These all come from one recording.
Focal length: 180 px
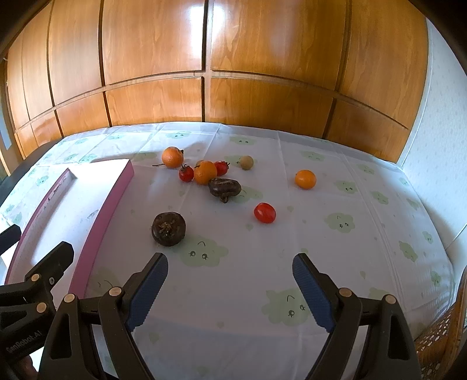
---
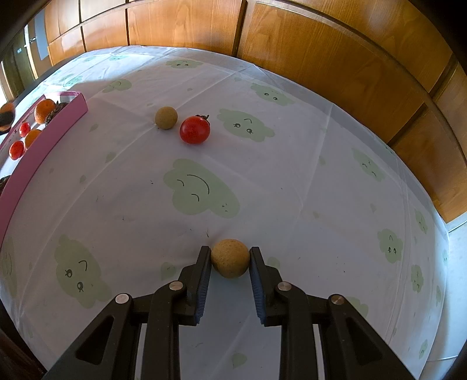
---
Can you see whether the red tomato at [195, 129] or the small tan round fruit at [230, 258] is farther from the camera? Between the red tomato at [195, 129] and the small tan round fruit at [230, 258], the object deeper in the scene is the red tomato.
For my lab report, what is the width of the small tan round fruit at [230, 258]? Edge to edge, the small tan round fruit at [230, 258] spans 1.0 inches.
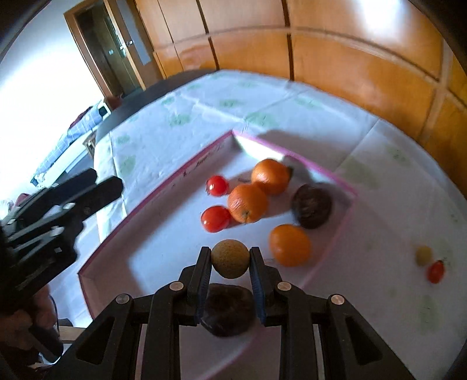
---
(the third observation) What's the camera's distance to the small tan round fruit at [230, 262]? The small tan round fruit at [230, 262] sits 4.0 inches from the camera.
